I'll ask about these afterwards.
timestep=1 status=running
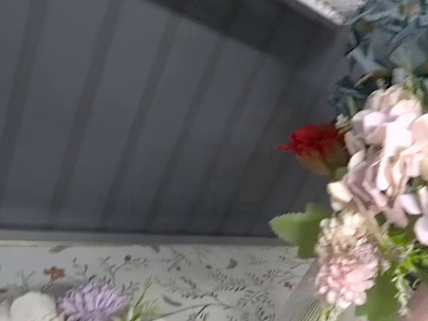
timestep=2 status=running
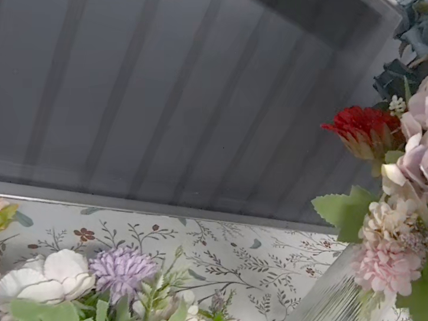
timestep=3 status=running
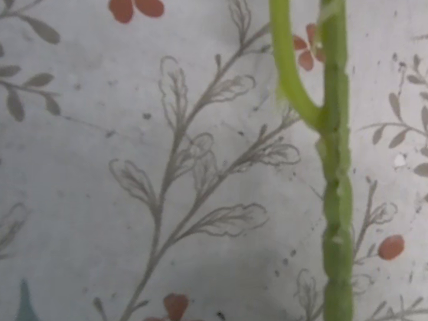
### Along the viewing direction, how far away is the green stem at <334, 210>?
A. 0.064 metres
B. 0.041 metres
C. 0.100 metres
C. 0.100 metres

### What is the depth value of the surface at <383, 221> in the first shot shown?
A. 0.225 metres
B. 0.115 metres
A. 0.225 metres

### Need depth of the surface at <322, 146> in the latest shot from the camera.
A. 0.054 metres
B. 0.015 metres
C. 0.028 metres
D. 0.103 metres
D. 0.103 metres

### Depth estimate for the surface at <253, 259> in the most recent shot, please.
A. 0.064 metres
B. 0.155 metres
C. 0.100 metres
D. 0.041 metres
C. 0.100 metres

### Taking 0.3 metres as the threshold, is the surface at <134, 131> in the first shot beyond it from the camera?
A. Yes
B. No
A. Yes

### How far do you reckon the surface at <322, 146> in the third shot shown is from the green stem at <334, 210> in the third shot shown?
0.016 metres

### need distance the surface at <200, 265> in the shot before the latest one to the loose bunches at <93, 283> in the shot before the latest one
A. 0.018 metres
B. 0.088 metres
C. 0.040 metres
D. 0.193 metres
D. 0.193 metres

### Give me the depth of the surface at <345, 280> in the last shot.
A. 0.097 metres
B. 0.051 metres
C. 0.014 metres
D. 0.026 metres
A. 0.097 metres

